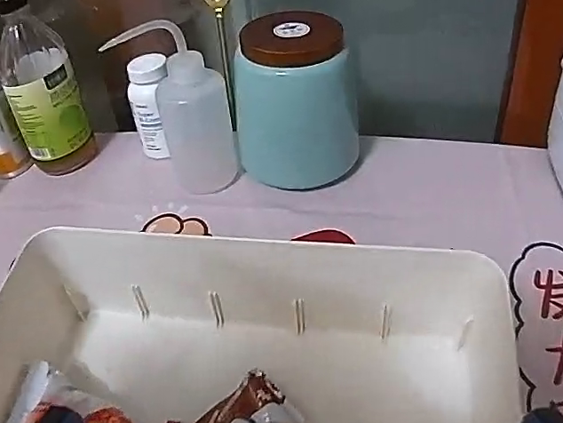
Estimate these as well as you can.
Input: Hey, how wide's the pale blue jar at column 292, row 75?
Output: approx. 0.101m
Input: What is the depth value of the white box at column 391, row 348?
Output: approx. 0.368m
